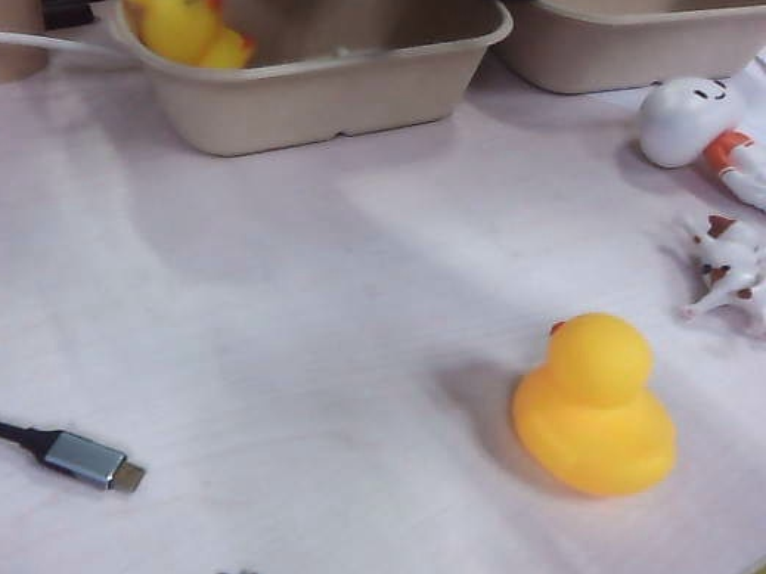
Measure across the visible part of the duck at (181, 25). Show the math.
Physical size ≈ 5.4 cm
Opposite edges: (127, 21), (236, 31)
Size in the image = √((236 − 127)² + (31 − 21)²) = 109 px
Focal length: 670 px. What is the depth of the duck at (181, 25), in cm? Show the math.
Distance = focal length × physical size / size in the image = 670 × 5.4 / 109 = 33.2 cm
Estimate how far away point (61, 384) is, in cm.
22.0
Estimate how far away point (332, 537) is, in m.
0.19
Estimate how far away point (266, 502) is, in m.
0.20
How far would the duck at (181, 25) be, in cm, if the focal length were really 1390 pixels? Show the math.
Distance = focal length × physical size / size in the image = 1390 × 5.4 / 109 = 68.9 cm
